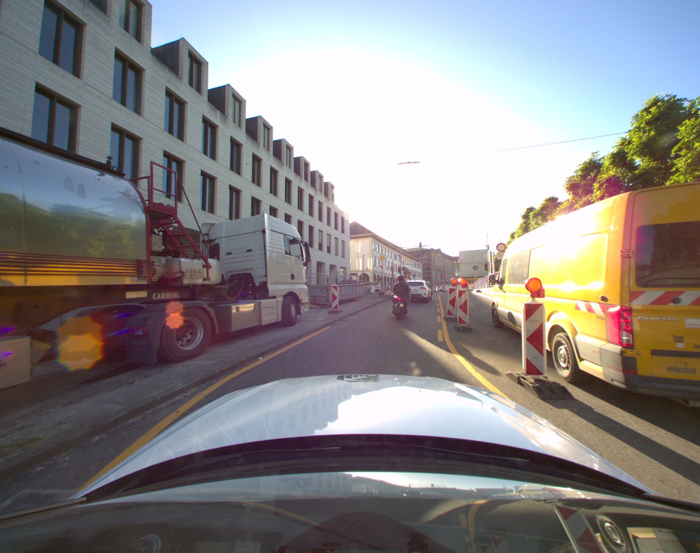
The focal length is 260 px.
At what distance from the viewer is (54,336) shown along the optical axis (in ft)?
10.7

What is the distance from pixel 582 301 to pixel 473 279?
165ft

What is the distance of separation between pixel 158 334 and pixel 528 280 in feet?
22.7

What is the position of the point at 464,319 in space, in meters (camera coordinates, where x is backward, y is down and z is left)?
(-9.70, 1.61, -4.05)

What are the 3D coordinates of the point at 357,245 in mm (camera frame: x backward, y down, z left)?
(-54709, -5998, -530)

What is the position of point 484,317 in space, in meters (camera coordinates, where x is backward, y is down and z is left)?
(-10.04, 1.63, -4.95)

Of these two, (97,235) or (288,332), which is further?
(288,332)

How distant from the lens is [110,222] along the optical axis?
3.96 m

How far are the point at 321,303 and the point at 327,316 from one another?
14.3 feet

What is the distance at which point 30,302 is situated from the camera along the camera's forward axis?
338 centimetres

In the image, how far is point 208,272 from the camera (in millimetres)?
5747

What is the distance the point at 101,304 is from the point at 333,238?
32.9 metres

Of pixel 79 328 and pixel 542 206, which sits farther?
pixel 542 206

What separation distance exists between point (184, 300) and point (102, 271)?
76.6 inches

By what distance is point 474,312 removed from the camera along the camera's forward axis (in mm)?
11650

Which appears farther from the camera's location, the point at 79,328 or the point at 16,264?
the point at 79,328

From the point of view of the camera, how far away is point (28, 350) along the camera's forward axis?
9.63ft

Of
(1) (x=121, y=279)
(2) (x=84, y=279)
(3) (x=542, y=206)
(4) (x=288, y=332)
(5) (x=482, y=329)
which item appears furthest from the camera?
(3) (x=542, y=206)

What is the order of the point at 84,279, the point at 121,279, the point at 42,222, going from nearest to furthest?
the point at 42,222, the point at 84,279, the point at 121,279

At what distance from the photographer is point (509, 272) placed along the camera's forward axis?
662cm

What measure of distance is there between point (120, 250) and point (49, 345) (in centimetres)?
149

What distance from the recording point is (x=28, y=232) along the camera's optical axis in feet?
10.2

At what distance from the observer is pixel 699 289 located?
260 cm
